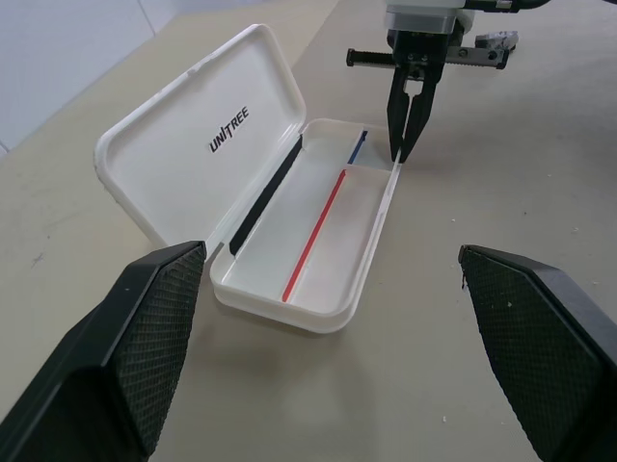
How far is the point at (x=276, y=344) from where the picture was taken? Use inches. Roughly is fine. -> 9 in.
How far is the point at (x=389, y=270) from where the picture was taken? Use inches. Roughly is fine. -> 9 in.
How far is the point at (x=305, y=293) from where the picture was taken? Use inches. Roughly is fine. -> 9 in.
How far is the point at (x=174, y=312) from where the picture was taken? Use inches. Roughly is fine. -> 3 in.
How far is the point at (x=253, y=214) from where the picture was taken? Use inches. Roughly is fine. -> 11 in.
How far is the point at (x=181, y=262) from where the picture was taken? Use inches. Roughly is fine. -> 3 in.
